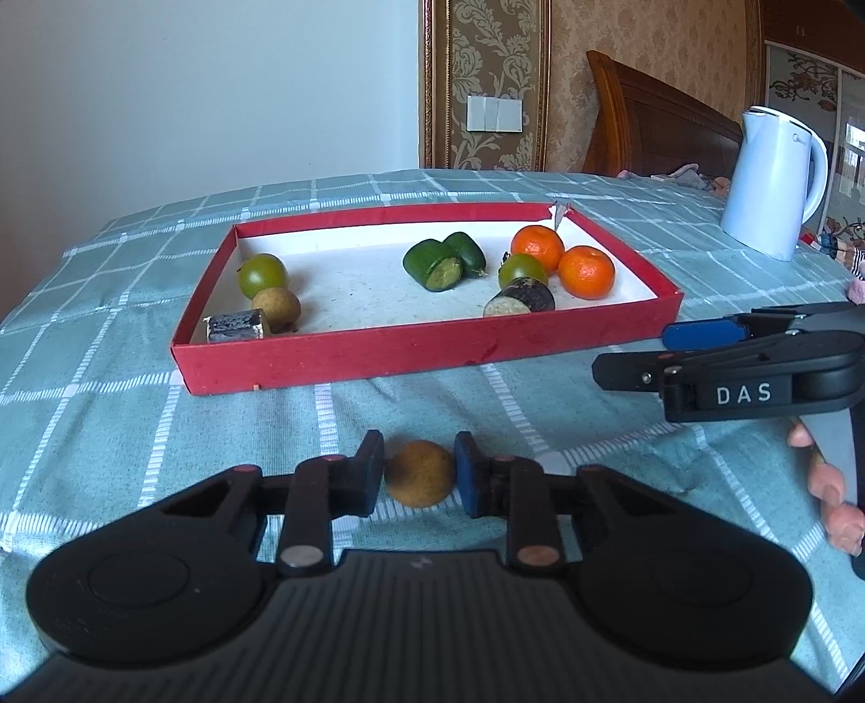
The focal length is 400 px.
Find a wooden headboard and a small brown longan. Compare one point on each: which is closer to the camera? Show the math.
Wooden headboard: at (649, 124), depth ≈ 111.7 cm
Small brown longan: at (419, 474), depth ≈ 13.5 cm
Depths: 13.5 < 111.7
Closer to the camera: small brown longan
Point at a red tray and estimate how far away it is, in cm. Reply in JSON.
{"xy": [421, 354], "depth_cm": 20.7}
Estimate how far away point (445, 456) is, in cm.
14.2
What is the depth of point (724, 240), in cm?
46.7
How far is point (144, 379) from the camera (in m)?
0.205
